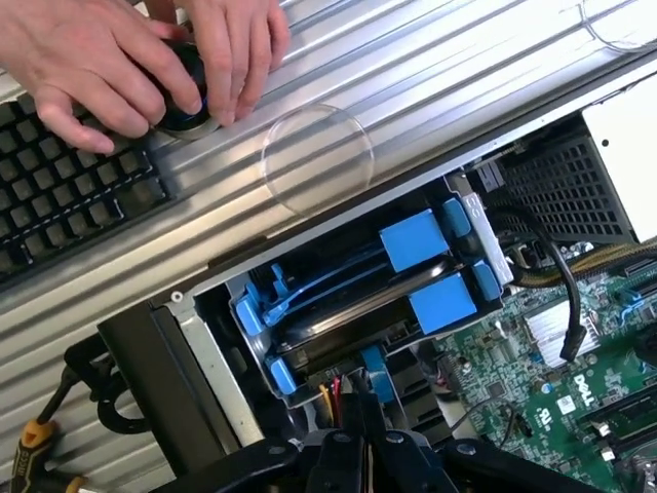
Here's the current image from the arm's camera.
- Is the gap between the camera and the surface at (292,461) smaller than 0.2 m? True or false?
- True
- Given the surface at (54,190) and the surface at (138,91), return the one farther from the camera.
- The surface at (54,190)
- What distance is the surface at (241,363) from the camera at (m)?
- About 0.181 m
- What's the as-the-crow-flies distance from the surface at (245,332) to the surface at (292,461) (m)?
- About 0.097 m
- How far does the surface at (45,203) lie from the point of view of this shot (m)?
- About 0.306 m
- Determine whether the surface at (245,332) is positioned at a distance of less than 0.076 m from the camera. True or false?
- False
